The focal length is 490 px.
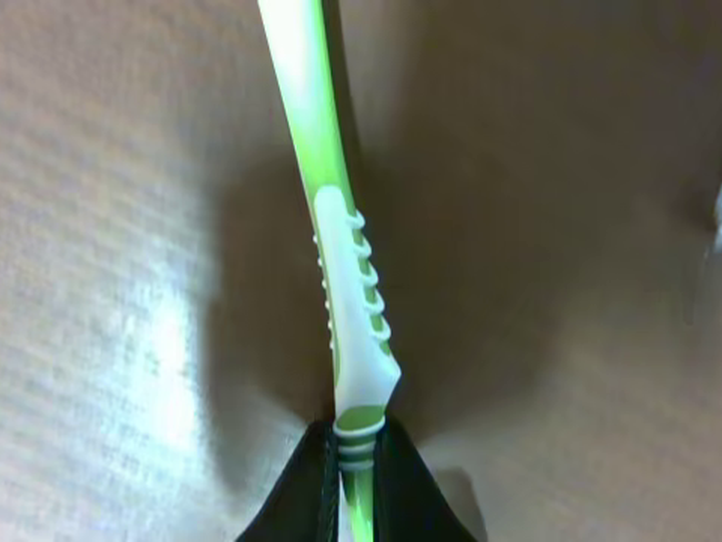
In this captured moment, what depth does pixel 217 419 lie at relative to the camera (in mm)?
96

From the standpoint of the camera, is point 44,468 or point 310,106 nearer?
point 310,106

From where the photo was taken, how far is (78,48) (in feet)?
0.252

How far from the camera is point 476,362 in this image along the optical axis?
93mm

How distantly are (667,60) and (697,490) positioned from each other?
0.279ft

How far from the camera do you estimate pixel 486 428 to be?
0.320 feet

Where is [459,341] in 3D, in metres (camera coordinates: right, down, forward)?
(0.018, 0.013, 0.092)

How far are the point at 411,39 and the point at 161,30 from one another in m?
0.040

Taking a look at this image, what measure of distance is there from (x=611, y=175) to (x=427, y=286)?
0.120 feet

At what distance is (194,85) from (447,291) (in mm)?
56

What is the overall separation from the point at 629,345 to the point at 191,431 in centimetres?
8.6

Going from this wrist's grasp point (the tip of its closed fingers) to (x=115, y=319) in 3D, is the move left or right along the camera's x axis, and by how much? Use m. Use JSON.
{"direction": "left", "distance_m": 0.042}

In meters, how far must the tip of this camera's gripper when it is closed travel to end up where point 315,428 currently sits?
0.009

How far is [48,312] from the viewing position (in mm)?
89

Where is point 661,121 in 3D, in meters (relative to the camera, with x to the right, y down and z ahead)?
(0.050, -0.025, 0.082)

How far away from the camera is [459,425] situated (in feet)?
0.318

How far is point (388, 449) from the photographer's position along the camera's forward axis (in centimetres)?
7.7

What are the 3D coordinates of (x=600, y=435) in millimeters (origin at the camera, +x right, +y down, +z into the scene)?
(48, 33, 98)

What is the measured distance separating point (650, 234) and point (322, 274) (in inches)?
2.31

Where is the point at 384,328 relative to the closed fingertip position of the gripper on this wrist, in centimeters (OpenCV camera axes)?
(0.8, -2.3, -0.7)

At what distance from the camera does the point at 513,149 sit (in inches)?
3.27

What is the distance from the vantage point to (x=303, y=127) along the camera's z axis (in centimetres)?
7.9
